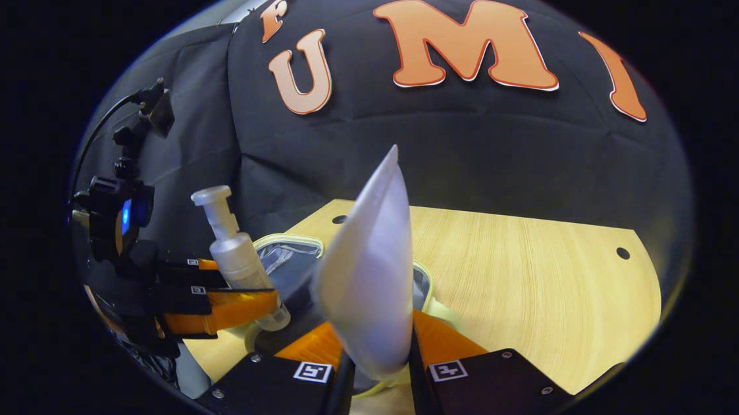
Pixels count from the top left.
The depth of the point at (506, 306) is 0.284 m.
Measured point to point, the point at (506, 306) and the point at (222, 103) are 1.230 m apart.
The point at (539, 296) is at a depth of 0.272 m.
